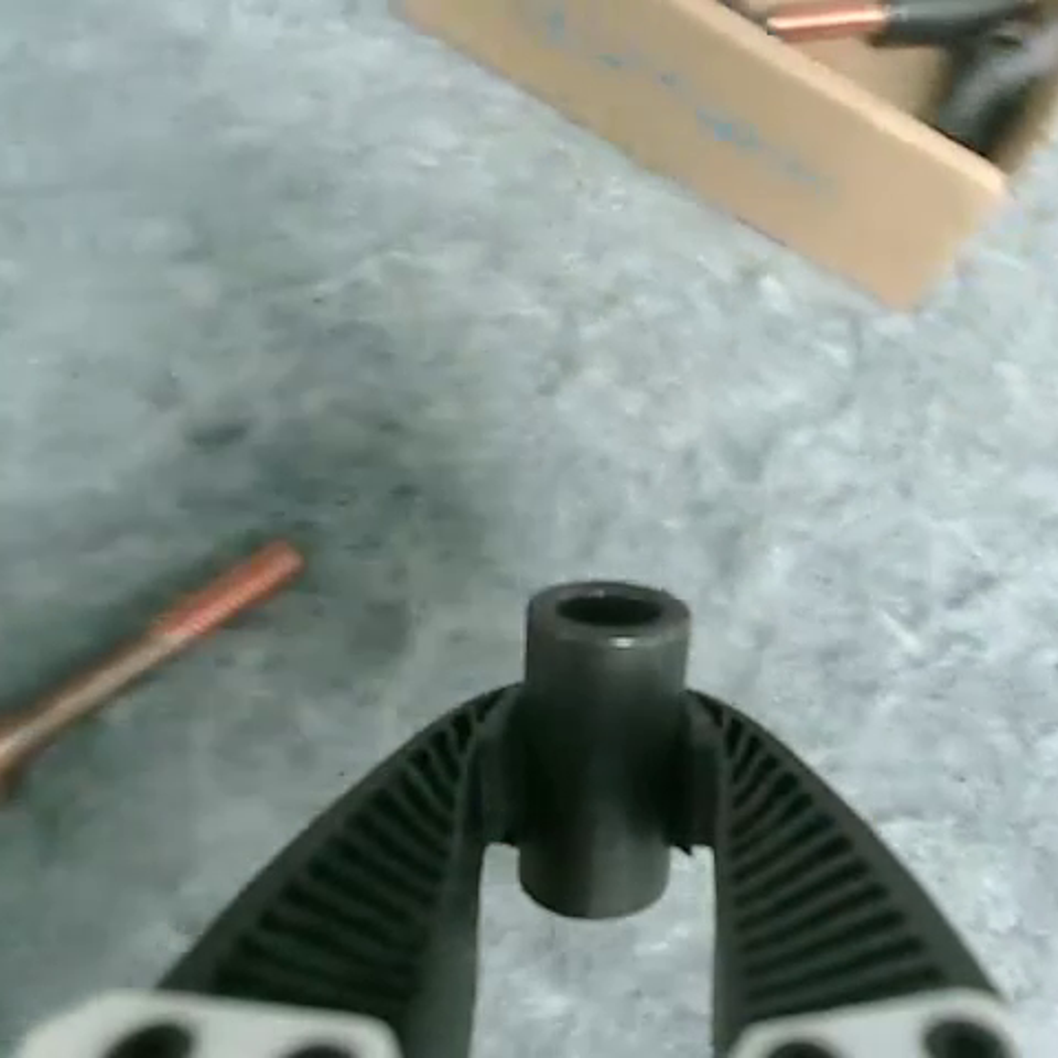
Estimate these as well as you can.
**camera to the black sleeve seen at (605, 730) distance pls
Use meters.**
It's about 0.111m away.

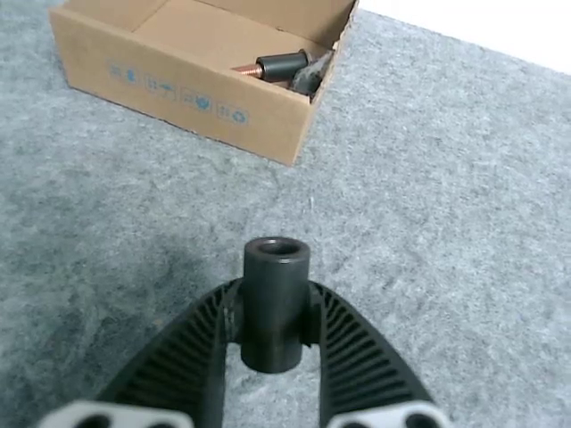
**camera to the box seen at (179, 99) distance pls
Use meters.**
It's about 0.234m away.

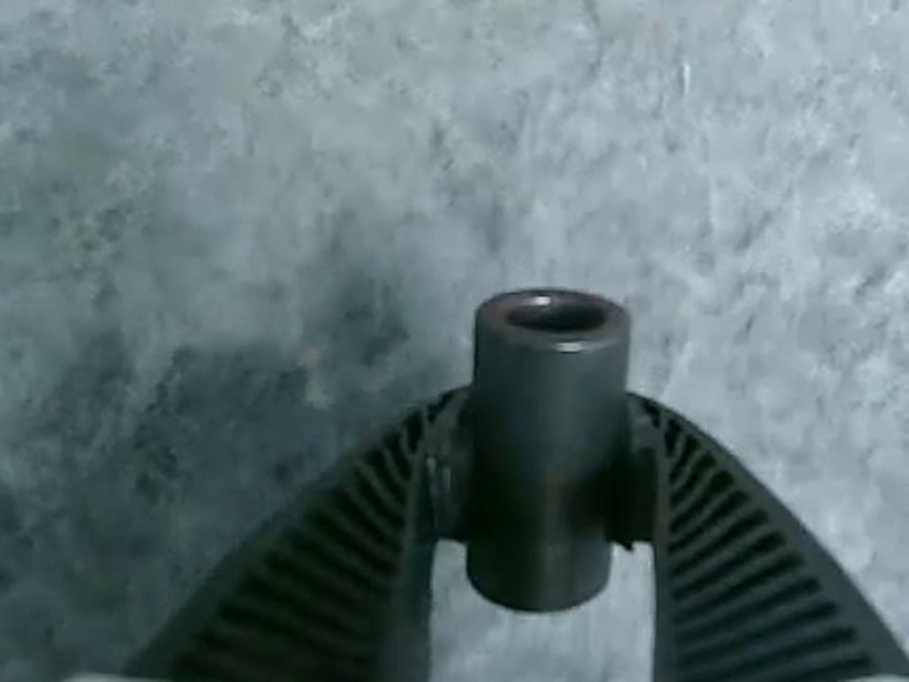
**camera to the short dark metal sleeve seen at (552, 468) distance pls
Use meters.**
It's about 0.109m away.

